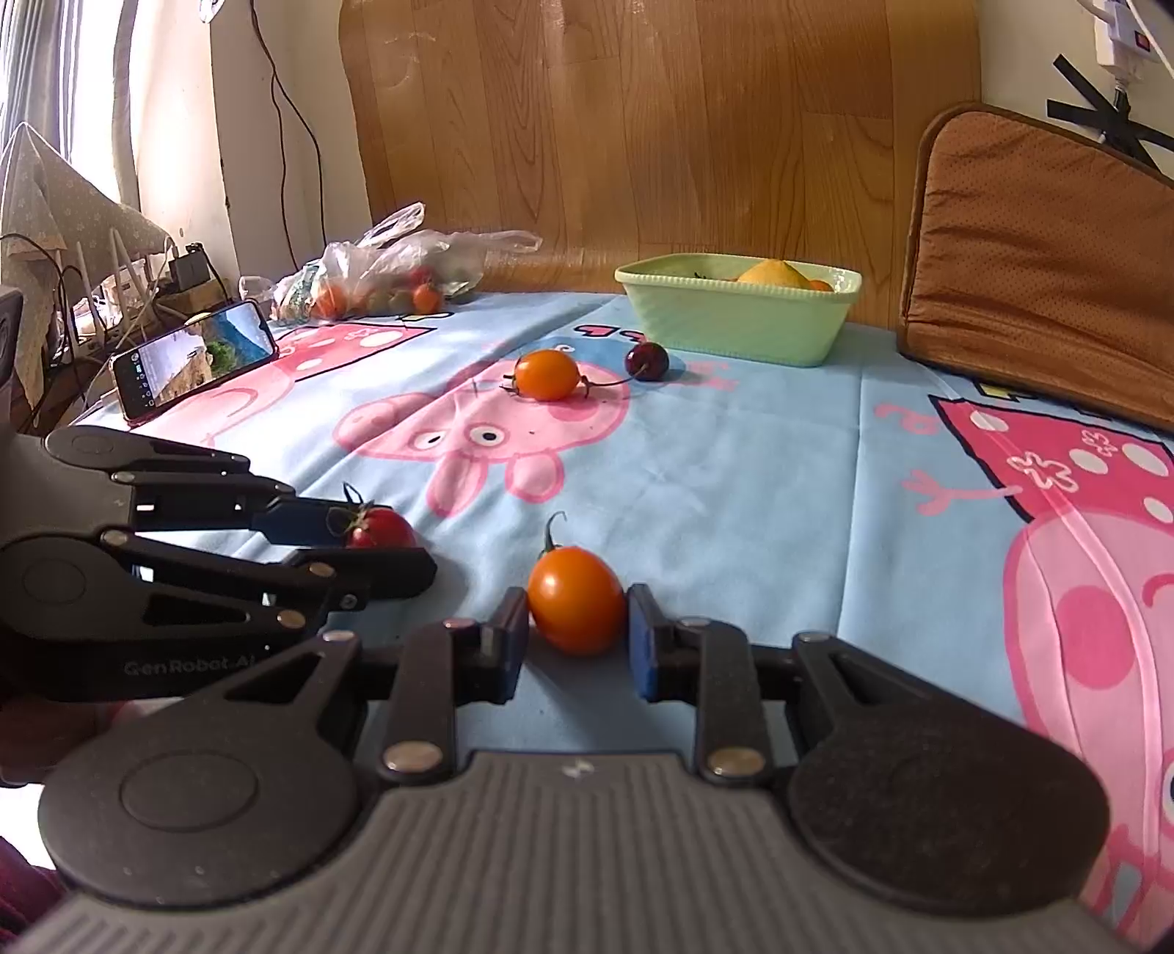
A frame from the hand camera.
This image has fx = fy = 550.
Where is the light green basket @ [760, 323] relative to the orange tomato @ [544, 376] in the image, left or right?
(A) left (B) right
(B) right
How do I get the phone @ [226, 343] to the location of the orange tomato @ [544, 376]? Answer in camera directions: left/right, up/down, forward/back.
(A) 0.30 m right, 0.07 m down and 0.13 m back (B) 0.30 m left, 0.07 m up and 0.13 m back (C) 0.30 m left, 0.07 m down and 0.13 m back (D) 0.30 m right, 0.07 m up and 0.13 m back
(A) 0.30 m right, 0.07 m down and 0.13 m back
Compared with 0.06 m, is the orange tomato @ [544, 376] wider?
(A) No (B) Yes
(A) No
